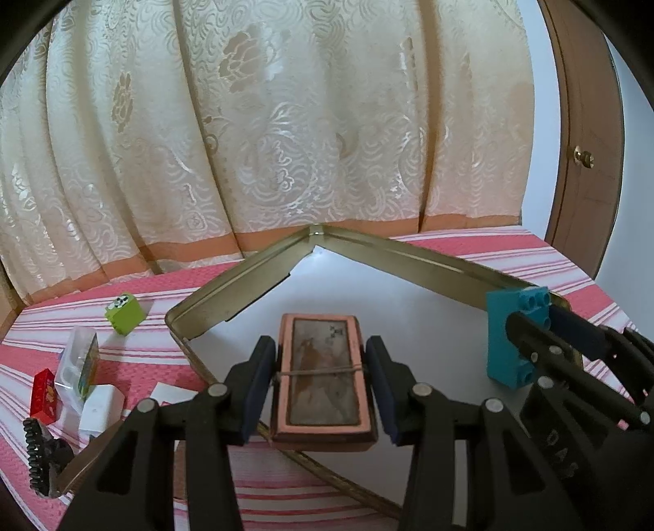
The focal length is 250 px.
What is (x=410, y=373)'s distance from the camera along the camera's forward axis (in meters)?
0.086

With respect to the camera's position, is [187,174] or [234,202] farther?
[234,202]

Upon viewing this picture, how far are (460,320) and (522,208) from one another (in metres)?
0.398

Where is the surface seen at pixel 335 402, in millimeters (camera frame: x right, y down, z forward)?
(6, 50, 91)

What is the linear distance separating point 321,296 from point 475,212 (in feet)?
1.056

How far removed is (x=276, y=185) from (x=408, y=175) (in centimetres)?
17.8

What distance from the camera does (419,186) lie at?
0.320 metres

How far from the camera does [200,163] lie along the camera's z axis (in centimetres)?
25.3

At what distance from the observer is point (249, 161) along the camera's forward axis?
27.2 cm

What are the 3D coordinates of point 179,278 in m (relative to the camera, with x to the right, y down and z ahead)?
(-0.195, -0.001, 0.311)

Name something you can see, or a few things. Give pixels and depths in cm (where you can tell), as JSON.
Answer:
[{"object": "green block", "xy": [124, 312], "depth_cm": 21.7}, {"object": "cream curtain", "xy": [285, 122], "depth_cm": 24.4}, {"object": "brick", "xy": [502, 334]}, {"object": "pink-edged rectangular box", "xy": [322, 380], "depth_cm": 10.0}, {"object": "shallow gold metal tray", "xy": [245, 281], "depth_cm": 23.4}, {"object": "clear plastic case", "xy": [77, 360]}]

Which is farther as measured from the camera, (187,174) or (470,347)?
(187,174)

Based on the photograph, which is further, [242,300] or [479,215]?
[479,215]

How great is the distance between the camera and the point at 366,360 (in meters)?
0.110

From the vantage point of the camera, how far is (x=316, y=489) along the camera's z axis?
0.108 meters

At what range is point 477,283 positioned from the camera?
198 mm

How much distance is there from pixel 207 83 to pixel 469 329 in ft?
1.276

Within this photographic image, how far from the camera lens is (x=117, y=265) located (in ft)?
0.972
